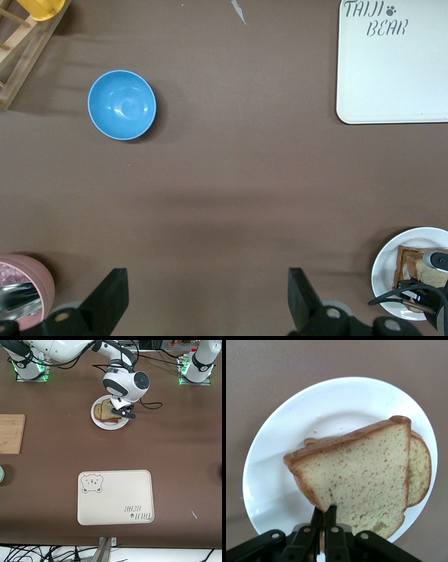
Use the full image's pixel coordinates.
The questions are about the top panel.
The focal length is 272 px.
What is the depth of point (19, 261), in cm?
56.7
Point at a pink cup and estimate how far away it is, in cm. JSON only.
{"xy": [43, 279], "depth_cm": 57.1}
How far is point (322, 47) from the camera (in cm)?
55.8
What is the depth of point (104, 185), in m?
0.604
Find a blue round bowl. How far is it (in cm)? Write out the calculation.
Location: (122, 105)
Opposite edges: (122, 70), (122, 140)
Span in pixels = 140 − 70 = 70 px
Real span ≈ 13.8 cm
Distance from the camera = focal length × real span / span in pixels = 272 × 13.8 / 70 = 53.6 cm
